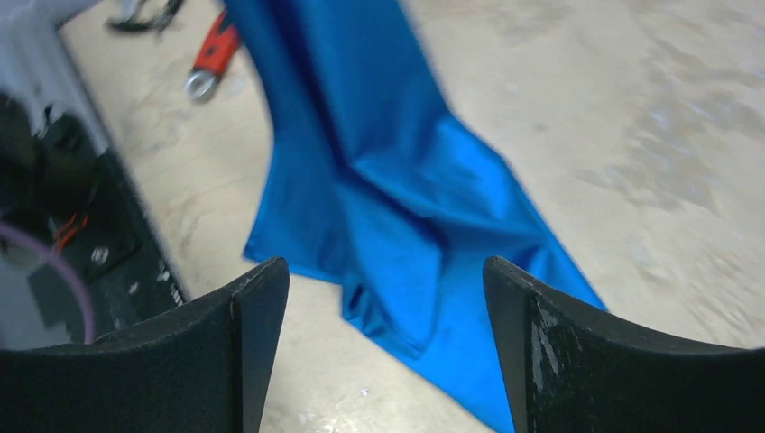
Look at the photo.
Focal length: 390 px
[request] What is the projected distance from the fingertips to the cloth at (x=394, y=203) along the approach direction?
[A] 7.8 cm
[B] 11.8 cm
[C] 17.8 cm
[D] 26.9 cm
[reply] [B] 11.8 cm
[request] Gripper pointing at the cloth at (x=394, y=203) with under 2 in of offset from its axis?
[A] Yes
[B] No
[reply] [B] No
